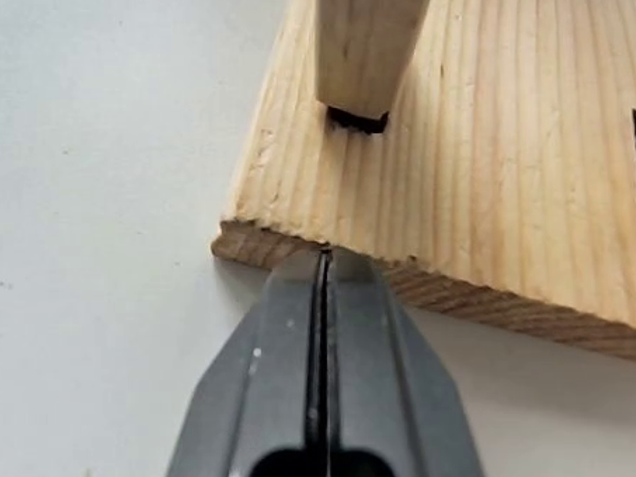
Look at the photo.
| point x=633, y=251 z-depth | 0.110 m |
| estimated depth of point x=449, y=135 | 0.111 m |
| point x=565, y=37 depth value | 0.138 m |
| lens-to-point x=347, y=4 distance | 0.077 m |
